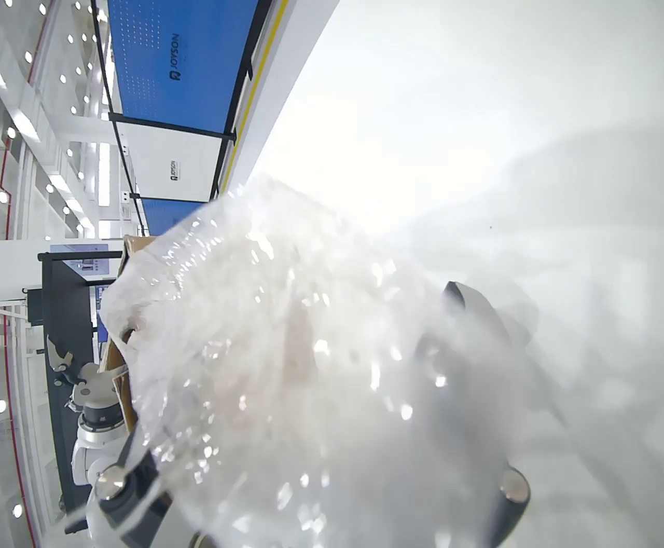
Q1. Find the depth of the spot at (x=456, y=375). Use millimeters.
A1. The spot at (x=456, y=375) has a depth from the camera of 70 mm.

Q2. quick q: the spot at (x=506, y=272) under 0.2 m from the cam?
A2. Yes.

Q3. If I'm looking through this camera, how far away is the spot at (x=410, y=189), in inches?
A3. The z-distance from the camera to the spot at (x=410, y=189) is 5.6 in.

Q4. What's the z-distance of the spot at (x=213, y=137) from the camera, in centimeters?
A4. The distance between the lens and the spot at (x=213, y=137) is 198.5 cm.

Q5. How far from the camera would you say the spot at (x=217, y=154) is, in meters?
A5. The depth of the spot at (x=217, y=154) is 2.137 m.

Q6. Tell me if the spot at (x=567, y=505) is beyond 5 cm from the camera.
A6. Yes.

